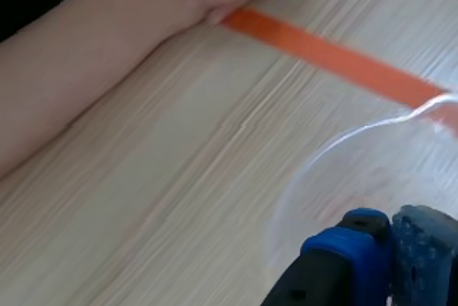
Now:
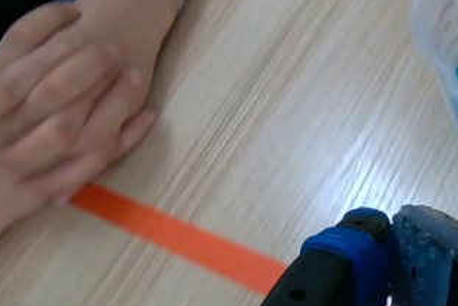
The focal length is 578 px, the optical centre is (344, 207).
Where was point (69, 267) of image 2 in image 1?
[221, 75]
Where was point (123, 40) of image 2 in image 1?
out of view
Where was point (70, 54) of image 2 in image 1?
out of view
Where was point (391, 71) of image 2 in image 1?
out of view
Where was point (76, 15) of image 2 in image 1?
out of view
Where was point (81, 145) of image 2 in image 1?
out of view
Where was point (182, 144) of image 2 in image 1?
out of view
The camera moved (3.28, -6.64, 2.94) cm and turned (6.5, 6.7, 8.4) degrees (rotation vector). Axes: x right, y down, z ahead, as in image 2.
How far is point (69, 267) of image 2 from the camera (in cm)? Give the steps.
In image 1: (221, 75)
Lens distortion: small
Corrected for the turn = (221, 75) rotated by (-6.5, -6.7, -8.4) degrees = (138, 164)
Shift in y = 164 - 267 = -103 px
Pixels from centre = 164 - 207 = -43 px
Depth = (focal length * move down - pixels from centre * move ahead) / shift = (578 * (-6.64) - (-43) * 2.94) / (-103) = (-3837.92 - (-126.42)) / (-103) = -3711.5 / (-103) = 36.0 cm
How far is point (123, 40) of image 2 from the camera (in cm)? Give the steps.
In image 1: out of view, so can't triangulate
Estimated depth ≈ 38.1 cm
